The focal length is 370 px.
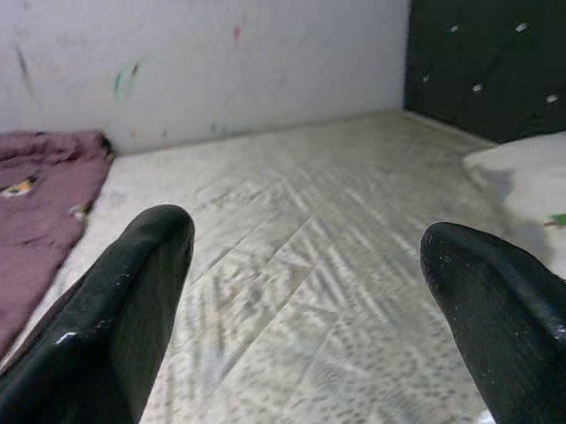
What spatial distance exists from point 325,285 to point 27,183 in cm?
99.7

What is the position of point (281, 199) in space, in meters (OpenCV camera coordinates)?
(-0.004, -0.032, 0.967)

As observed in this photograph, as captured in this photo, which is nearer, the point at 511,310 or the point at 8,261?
the point at 511,310

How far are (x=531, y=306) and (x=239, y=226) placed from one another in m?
0.816

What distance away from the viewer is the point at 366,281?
660mm

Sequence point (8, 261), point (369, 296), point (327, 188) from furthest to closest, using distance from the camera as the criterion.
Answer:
point (327, 188)
point (8, 261)
point (369, 296)

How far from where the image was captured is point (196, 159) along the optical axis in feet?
4.205

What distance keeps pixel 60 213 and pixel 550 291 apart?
42.46 inches

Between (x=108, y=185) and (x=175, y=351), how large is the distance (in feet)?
2.476

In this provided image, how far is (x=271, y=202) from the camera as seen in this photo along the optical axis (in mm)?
957

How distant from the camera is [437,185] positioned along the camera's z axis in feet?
3.172

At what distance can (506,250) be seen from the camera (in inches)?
3.00

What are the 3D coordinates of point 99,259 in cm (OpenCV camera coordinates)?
(-3.7, 1.0, 7.4)

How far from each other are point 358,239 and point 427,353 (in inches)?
11.93

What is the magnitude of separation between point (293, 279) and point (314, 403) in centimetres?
24.7

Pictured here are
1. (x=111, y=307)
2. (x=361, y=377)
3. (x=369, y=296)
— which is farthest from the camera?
(x=369, y=296)

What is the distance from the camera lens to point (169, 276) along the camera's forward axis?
8.7 centimetres

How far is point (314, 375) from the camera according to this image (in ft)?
1.652

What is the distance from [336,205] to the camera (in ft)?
3.002

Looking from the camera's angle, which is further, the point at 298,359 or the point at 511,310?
the point at 298,359

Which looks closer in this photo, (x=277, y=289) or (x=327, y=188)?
(x=277, y=289)

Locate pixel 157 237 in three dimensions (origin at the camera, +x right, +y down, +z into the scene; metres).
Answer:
(-0.028, 0.006, 0.082)

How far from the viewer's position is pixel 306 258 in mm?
738
